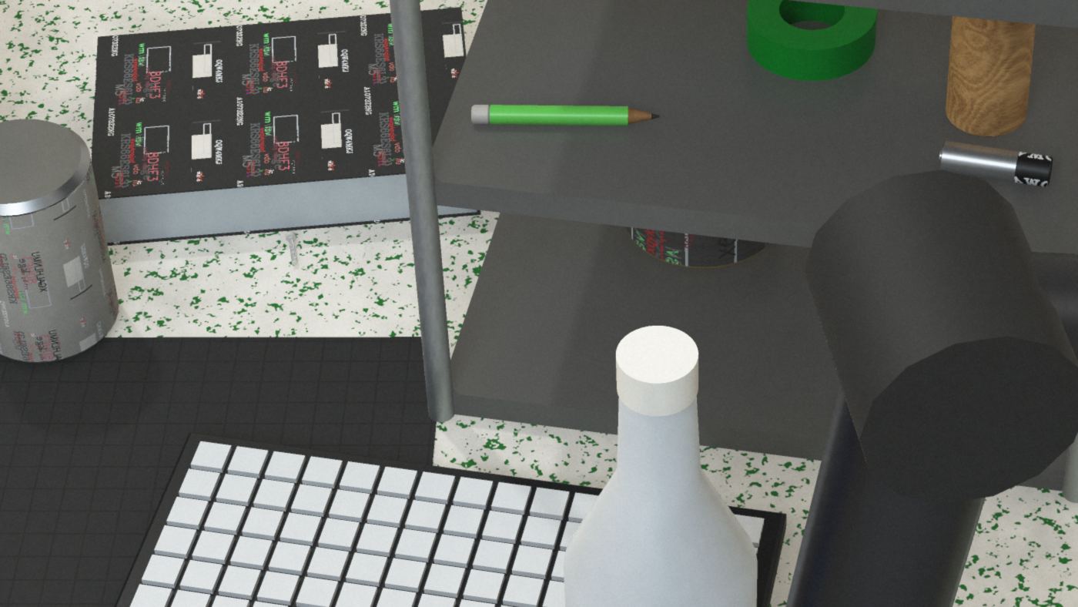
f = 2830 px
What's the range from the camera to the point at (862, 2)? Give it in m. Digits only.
1.20

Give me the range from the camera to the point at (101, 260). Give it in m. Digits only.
1.45

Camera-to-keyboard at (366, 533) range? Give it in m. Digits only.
1.35

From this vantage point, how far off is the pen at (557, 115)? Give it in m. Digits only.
1.35

